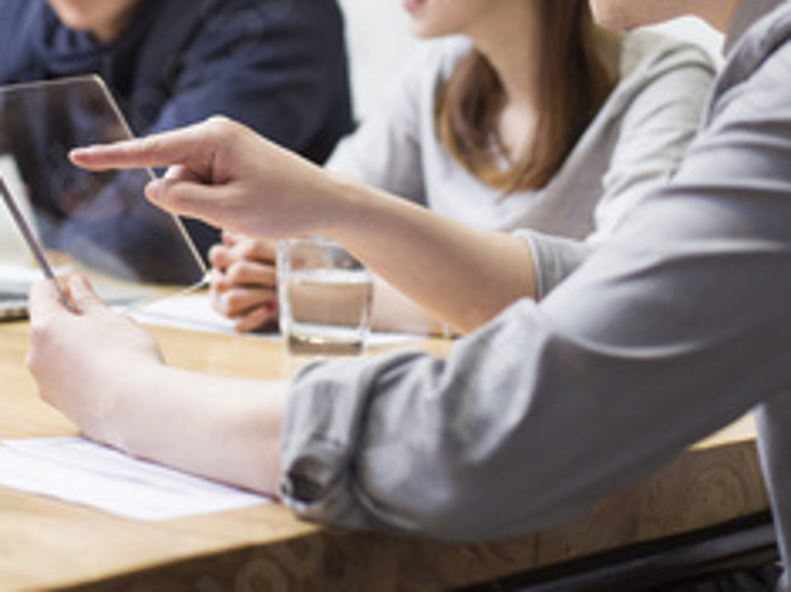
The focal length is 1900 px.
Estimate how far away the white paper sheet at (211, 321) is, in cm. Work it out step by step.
Endpoints: (127, 306), (425, 336)
Physical span ≈ 32.9 cm
Span in the image = √((425 − 127)² + (336 − 306)²) = 300 px
Distance from the camera = focal length × physical span ÷ span in the image = 1900 × 32.9 ÷ 300 = 208.4 cm
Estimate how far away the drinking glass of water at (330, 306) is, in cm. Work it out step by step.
Endpoints: (317, 238), (317, 357)
Physical span ≈ 11.1 cm
Span in the image = 357 − 238 = 119 px
Distance from the camera = focal length × physical span ÷ span in the image = 1900 × 11.1 ÷ 119 = 177.2 cm
